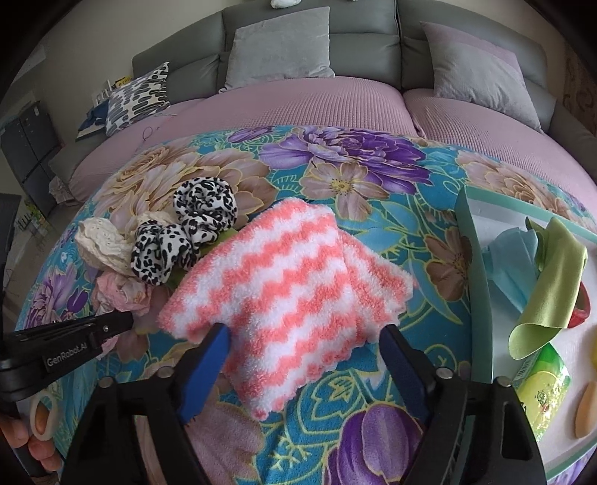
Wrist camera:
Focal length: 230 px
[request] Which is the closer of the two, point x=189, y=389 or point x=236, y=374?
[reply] point x=189, y=389
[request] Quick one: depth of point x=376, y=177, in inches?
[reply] about 8.4 inches
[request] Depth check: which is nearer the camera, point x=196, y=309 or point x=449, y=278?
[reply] point x=196, y=309
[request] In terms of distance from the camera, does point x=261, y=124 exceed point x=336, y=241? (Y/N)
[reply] Y
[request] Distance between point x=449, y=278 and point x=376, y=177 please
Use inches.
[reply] about 4.9 inches
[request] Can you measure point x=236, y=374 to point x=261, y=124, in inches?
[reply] about 15.5 inches
